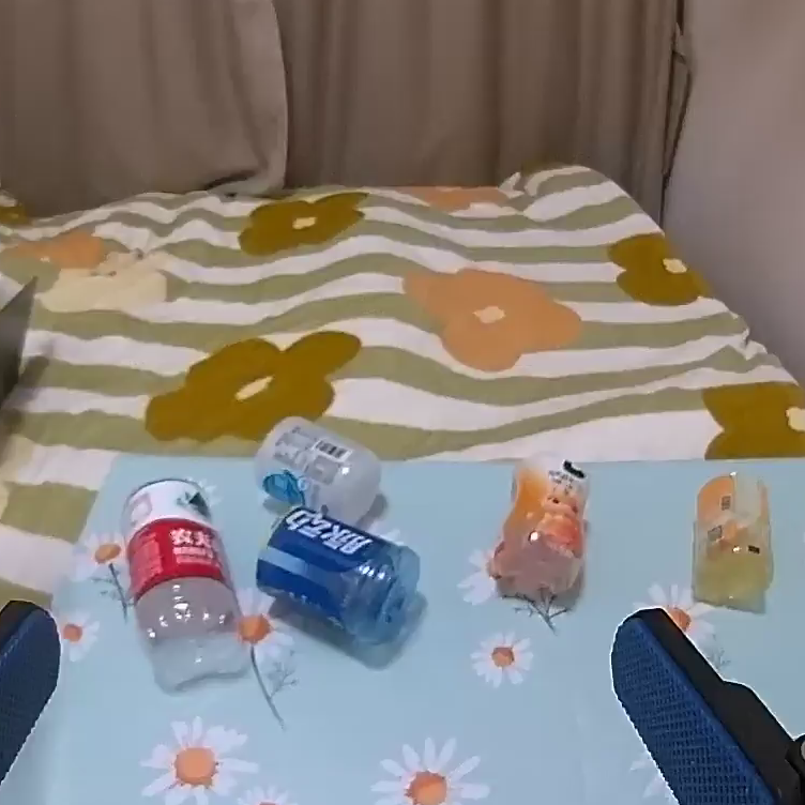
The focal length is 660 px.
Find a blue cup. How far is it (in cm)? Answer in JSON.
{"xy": [339, 580], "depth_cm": 38.1}
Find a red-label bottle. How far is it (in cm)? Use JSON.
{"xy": [181, 591], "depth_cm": 37.5}
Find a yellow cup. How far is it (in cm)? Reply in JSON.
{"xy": [732, 543], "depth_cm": 38.4}
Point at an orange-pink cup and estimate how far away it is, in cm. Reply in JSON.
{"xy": [543, 529], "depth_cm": 40.1}
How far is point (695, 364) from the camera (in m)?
0.857
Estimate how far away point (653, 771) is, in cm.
32.0
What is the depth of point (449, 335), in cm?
99.4
